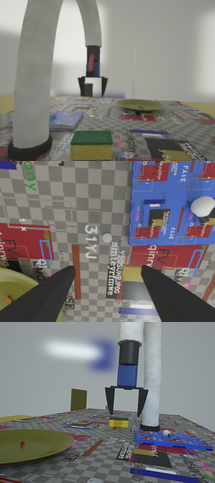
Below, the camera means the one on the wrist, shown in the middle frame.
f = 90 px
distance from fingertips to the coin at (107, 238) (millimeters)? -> roughly 82 mm
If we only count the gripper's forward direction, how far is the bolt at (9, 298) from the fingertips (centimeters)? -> roughly 7.3 cm
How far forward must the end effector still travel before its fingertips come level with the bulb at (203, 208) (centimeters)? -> roughly 4.8 cm
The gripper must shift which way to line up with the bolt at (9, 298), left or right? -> left
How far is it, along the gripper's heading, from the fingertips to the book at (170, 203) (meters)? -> roughly 0.070 m
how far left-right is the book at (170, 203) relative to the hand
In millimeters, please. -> right: 101 mm
